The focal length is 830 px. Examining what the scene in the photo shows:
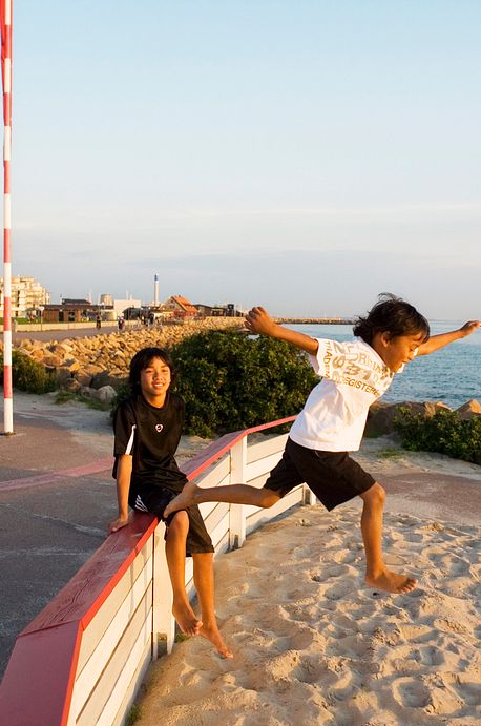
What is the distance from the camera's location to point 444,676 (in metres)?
4.26

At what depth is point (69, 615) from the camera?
2747 mm

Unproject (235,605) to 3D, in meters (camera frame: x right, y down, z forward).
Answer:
(-0.03, 1.53, 5.27)

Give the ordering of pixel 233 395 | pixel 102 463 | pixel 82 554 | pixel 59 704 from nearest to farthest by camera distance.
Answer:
1. pixel 59 704
2. pixel 82 554
3. pixel 102 463
4. pixel 233 395

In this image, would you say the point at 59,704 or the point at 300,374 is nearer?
the point at 59,704

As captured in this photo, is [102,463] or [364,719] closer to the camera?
[364,719]

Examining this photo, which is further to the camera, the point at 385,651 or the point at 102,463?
the point at 102,463

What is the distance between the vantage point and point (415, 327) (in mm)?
4378

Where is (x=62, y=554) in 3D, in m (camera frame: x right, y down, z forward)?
(-1.32, 1.42, 6.23)

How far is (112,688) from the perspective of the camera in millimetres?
3364

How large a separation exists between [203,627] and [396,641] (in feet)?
3.62

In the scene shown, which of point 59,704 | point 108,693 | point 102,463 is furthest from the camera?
point 102,463

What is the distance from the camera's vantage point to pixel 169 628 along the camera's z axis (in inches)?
178

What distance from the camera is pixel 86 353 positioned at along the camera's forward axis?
87.3 feet

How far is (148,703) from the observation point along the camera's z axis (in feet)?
12.9

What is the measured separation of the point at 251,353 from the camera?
1251cm

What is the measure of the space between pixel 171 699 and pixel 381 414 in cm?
974

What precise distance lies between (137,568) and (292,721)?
0.98 metres

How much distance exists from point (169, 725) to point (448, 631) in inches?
74.9

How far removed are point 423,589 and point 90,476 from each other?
4.64 metres

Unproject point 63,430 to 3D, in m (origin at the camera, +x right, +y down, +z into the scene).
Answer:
(-2.73, 1.04, 12.87)

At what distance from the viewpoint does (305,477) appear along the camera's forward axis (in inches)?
175

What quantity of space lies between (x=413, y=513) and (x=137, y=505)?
4.21 meters
